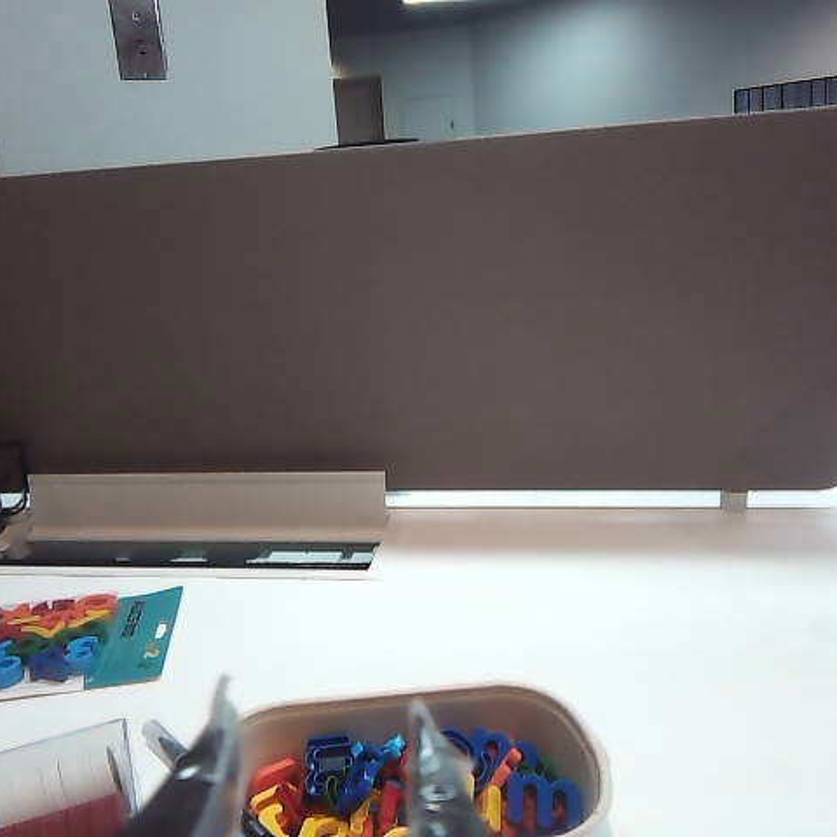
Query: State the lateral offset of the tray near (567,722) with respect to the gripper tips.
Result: 90 millimeters to the right, approximately.
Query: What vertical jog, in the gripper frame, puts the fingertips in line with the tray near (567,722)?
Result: It's 251 millimeters down.
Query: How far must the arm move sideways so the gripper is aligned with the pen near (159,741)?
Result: From here, 108 millimeters to the left.
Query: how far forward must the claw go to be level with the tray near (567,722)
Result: 194 millimeters or so.
